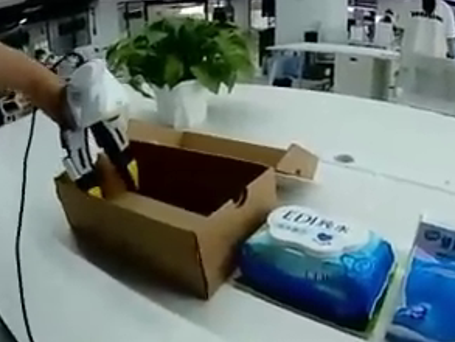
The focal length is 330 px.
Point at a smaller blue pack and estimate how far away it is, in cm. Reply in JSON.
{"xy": [320, 265], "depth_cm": 30.0}
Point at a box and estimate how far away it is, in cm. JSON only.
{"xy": [207, 193], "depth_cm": 46.4}
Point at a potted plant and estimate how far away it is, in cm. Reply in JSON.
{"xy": [187, 58], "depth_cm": 69.8}
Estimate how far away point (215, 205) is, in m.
0.466
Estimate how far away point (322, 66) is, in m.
4.228
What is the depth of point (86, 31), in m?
5.135
